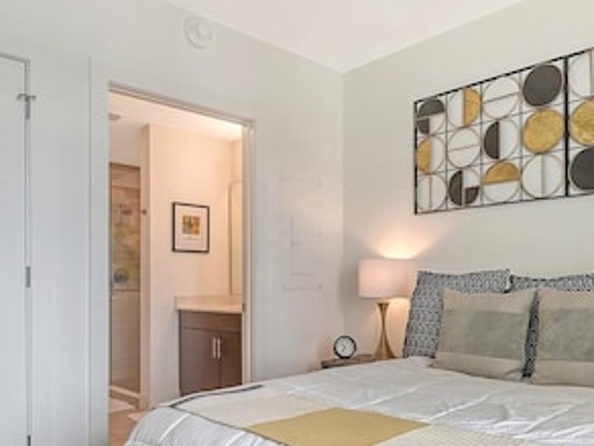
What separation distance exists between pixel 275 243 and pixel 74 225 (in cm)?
127

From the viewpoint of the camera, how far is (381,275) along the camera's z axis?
341 centimetres

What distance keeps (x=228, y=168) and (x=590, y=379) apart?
13.7ft

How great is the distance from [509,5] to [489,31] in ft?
0.56

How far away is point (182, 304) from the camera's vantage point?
16.6 ft

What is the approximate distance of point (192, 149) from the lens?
17.4ft

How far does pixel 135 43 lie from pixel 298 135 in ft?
3.90

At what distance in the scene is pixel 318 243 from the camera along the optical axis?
12.9ft

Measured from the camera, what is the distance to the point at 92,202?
2938 mm

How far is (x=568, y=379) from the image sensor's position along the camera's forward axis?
79.4 inches

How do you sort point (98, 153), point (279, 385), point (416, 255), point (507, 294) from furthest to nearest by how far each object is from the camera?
point (416, 255) > point (98, 153) > point (507, 294) > point (279, 385)

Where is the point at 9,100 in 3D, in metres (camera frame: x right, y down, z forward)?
(-1.28, -0.54, 2.75)

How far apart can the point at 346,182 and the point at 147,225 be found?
6.26 feet

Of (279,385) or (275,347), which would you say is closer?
(279,385)

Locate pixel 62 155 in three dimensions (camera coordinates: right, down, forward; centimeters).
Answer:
(-111, -31, 287)

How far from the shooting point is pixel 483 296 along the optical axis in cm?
249

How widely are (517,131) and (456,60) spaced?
2.19ft

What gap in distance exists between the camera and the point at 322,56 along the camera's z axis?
157 inches

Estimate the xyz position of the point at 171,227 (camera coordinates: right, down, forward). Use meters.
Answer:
(-1.07, 0.06, 5.08)

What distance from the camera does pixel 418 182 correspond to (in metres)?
3.57

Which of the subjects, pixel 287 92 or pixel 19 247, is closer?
pixel 19 247

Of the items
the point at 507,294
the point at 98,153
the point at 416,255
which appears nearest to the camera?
the point at 507,294

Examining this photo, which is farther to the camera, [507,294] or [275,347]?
[275,347]
